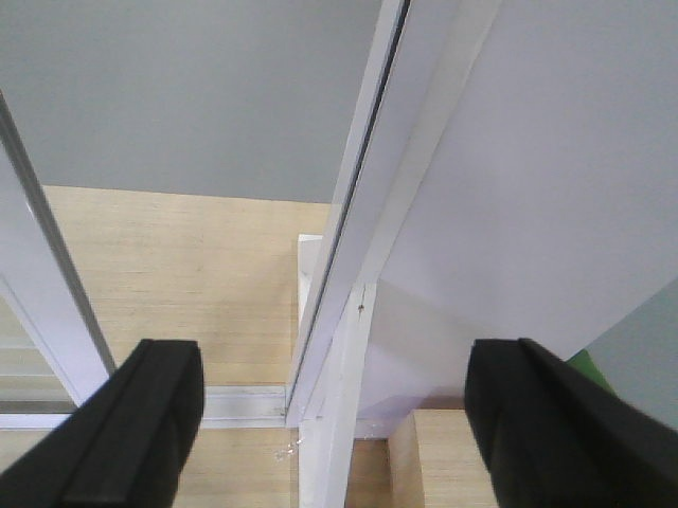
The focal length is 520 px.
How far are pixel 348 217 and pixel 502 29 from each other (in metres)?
0.22

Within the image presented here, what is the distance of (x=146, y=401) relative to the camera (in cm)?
10.2

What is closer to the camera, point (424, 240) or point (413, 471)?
point (424, 240)

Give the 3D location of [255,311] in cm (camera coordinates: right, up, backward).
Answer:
(-19.2, -17.3, -121.9)

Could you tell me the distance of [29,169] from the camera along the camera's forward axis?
1.534 feet

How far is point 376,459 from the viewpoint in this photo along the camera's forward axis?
107.1cm

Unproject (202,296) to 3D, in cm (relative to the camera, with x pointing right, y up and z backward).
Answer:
(-31.3, -13.8, -121.6)

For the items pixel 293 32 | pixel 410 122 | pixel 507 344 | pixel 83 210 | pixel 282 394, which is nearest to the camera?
pixel 507 344

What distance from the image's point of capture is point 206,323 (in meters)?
1.18

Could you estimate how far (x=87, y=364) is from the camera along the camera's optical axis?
0.78 m

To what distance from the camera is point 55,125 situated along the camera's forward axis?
1.49 meters

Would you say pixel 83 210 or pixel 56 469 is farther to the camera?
pixel 83 210

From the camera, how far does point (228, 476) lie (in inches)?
39.42

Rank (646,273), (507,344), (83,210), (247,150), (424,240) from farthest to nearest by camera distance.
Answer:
1. (247,150)
2. (83,210)
3. (646,273)
4. (424,240)
5. (507,344)

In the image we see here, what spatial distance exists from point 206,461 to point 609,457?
1.05 m

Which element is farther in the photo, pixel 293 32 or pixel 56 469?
pixel 293 32

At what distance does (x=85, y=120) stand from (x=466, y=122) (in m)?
1.38

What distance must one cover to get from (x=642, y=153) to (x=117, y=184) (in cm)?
127.2

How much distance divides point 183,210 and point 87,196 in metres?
0.23

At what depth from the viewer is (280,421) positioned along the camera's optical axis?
3.530 ft

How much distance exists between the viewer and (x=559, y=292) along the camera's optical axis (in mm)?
693

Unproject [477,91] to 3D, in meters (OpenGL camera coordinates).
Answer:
(0.109, 0.115, -0.414)

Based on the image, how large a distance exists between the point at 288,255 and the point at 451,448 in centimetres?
61.6
